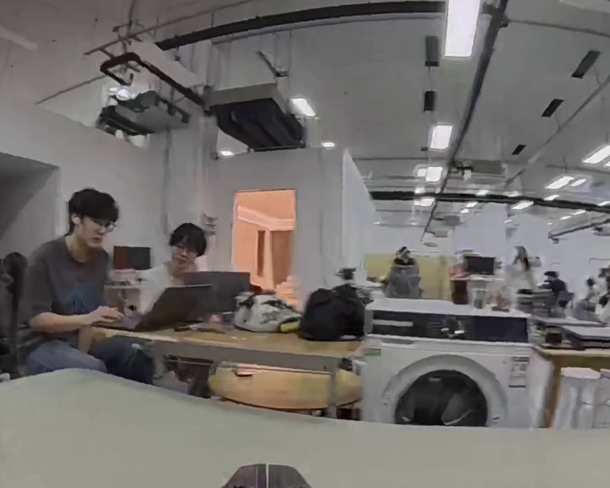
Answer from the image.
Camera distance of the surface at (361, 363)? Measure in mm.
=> Estimated at 1287 mm.
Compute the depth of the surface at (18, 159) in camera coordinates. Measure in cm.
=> The surface at (18, 159) sits about 393.6 cm away.
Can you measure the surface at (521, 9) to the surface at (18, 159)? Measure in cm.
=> Somewhere around 744.1 cm.
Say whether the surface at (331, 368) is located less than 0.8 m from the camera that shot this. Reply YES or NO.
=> NO
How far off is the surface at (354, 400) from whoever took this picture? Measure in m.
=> I'd say 1.315 m.
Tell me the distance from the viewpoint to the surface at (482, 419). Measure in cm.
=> About 119.9 cm.
